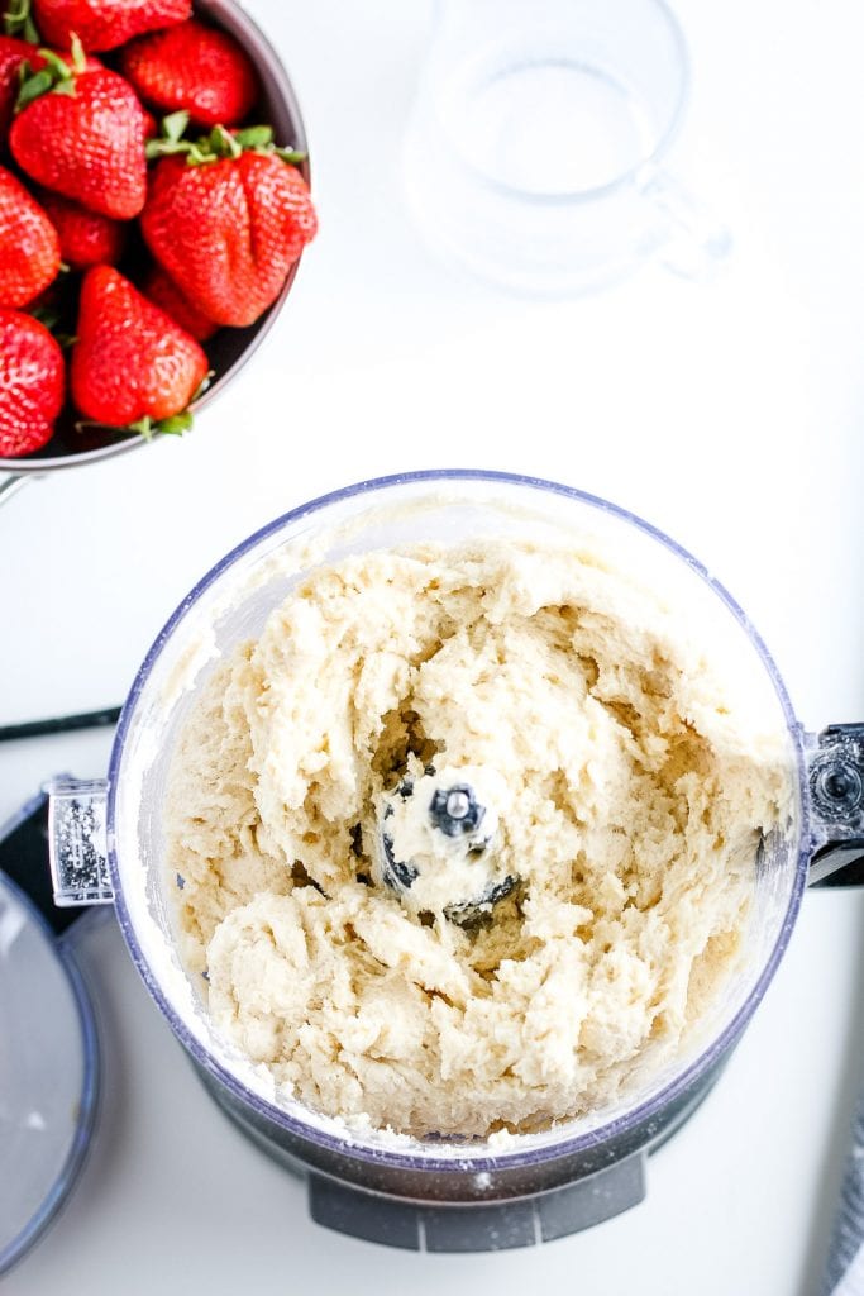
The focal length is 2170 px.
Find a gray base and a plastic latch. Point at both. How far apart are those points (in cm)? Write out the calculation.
Gray base: at (466, 1213), depth ≈ 64.7 cm
Plastic latch: at (77, 842), depth ≈ 59.8 cm
Difference in the image plane ≈ 15.8 cm
Depth difference = 64.7 − 59.8 = 4.9 cm
Distance = √(difference in the image plane² + depth difference²) = √(15.8² + 4.9²) = 16.5 cm
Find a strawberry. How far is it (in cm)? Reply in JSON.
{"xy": [227, 220], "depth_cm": 62.6}
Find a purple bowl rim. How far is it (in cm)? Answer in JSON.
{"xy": [461, 1152], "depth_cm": 58.3}
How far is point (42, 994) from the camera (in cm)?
67.4
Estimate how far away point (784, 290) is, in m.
0.733
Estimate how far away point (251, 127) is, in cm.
65.3
